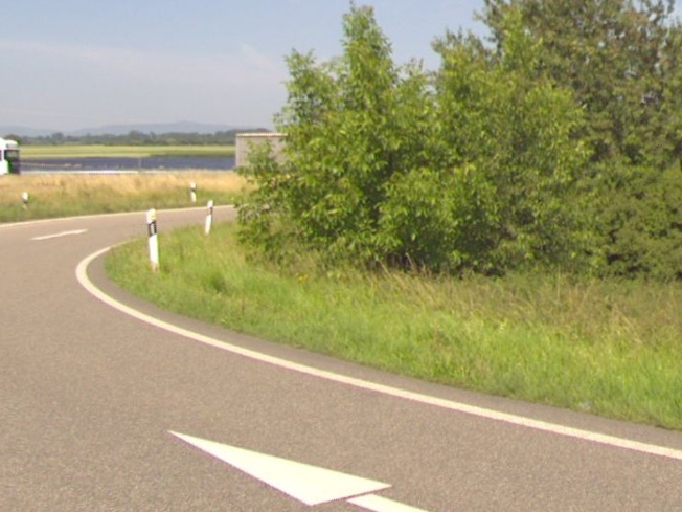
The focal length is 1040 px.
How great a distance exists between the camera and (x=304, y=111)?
697 inches

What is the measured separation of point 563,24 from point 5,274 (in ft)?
49.5

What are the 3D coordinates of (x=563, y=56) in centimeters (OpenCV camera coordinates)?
(587, -512, 2682)

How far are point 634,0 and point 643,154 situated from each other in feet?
14.5

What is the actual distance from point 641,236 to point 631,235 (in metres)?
1.36

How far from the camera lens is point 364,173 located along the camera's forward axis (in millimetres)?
17088

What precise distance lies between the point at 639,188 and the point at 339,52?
941cm

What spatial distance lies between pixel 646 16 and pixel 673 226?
7596mm

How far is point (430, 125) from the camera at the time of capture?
707 inches

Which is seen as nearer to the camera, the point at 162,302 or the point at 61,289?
the point at 162,302

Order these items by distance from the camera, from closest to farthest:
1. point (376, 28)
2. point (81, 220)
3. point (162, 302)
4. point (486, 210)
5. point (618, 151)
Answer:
point (162, 302)
point (486, 210)
point (376, 28)
point (618, 151)
point (81, 220)

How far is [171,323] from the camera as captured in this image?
13076mm

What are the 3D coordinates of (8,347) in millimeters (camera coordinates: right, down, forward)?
(-3183, 839, 11028)

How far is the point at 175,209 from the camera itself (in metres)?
49.3

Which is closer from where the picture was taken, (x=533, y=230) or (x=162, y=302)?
(x=162, y=302)

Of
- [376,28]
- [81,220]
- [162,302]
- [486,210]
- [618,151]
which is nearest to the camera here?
[162,302]

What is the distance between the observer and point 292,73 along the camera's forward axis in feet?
57.9

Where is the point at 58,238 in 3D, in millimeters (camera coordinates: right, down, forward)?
(-8194, -576, 32791)

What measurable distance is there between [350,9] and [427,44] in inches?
377

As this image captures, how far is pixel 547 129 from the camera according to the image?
19.1m

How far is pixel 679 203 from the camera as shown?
22185mm

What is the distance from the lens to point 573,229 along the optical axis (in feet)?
63.6

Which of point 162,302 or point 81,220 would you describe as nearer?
point 162,302
